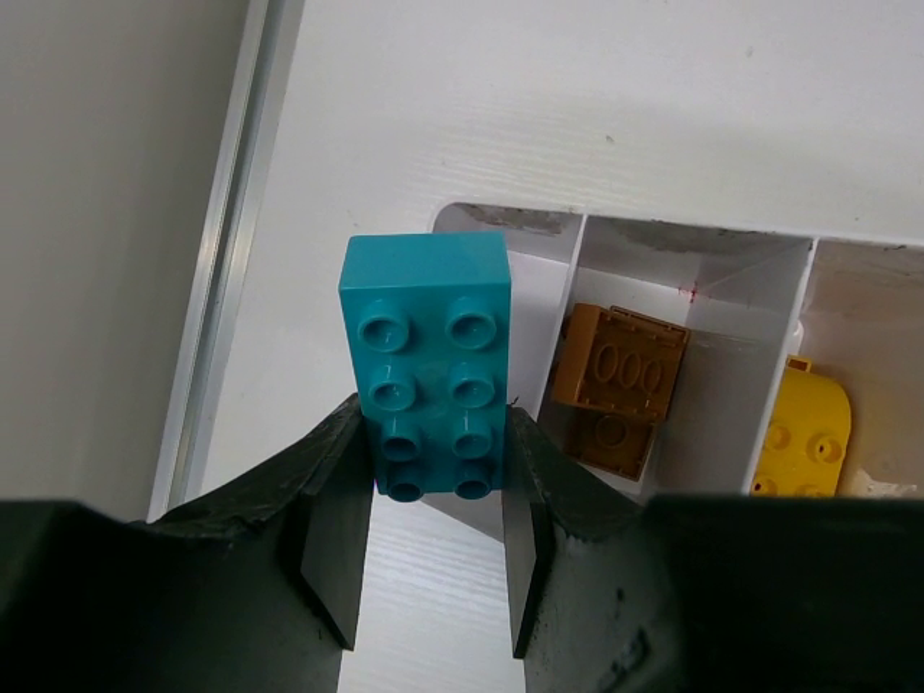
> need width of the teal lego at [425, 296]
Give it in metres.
~0.030 metres.
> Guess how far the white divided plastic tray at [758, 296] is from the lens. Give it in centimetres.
~14.4 centimetres.
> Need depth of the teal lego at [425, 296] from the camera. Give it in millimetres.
~102 millimetres.
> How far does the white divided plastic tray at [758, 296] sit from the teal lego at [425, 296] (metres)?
~0.093 metres.
